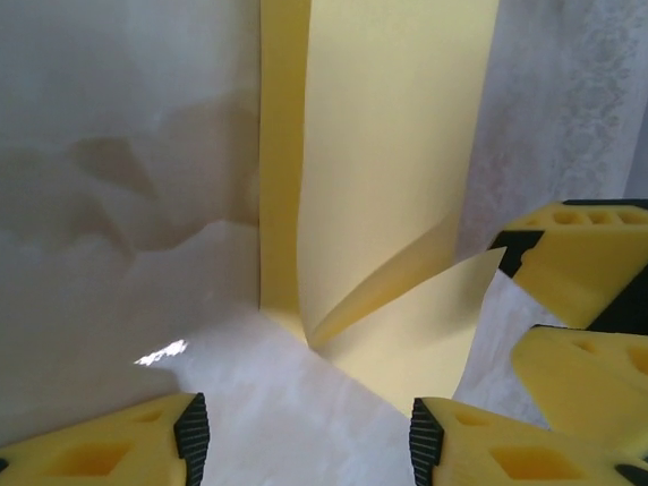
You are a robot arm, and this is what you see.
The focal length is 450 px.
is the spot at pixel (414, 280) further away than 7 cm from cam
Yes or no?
Yes

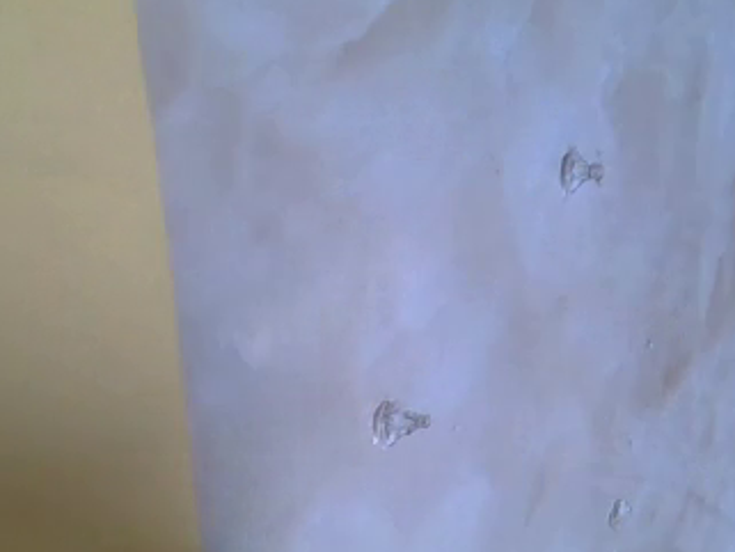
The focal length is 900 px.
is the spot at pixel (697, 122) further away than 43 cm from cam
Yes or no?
No

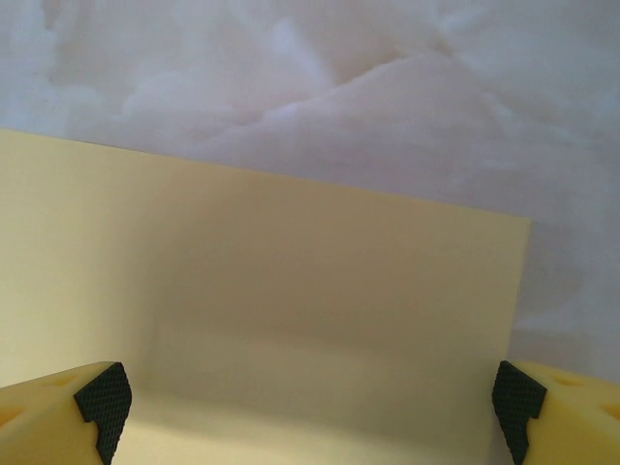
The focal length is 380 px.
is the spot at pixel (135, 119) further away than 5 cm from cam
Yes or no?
Yes

